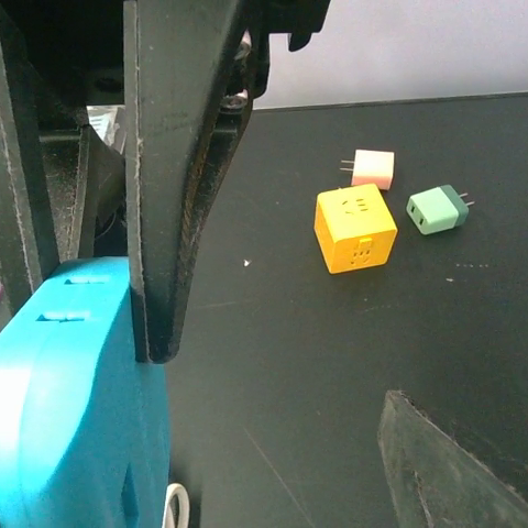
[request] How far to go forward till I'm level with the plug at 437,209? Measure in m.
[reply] ~0.347 m
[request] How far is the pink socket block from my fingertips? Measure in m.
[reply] ~0.441 m
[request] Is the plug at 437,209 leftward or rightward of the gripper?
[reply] right
